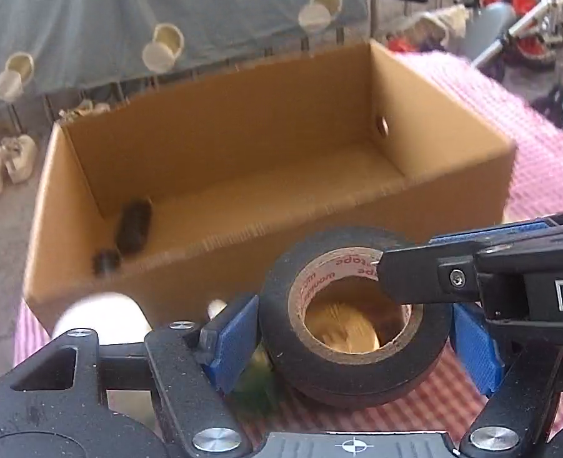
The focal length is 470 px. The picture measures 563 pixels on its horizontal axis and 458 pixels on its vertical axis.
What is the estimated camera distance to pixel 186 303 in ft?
0.811

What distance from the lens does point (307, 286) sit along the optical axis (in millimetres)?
154

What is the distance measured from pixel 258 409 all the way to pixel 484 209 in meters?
0.189

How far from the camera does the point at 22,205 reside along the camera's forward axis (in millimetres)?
1289

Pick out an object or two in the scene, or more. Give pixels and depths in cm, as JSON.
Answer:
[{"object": "open cardboard box", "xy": [230, 182], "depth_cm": 44.5}, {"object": "black tape roll", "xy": [355, 325], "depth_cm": 26.1}]

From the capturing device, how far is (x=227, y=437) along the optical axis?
6.6 cm

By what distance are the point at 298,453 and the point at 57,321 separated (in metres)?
0.202

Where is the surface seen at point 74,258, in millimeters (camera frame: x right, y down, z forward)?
(-151, 23, 317)

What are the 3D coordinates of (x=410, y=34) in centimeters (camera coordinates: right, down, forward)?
(44.1, -68.8, 151.2)

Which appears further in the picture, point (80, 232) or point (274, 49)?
point (274, 49)

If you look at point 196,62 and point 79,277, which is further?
point 196,62

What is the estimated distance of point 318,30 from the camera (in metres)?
1.573

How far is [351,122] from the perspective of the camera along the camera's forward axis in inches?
17.74

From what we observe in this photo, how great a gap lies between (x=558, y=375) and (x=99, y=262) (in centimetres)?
34.5

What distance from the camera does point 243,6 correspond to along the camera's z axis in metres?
1.448

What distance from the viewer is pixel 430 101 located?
1.108 feet

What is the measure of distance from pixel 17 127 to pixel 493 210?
1.718m

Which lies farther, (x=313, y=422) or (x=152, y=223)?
(x=152, y=223)
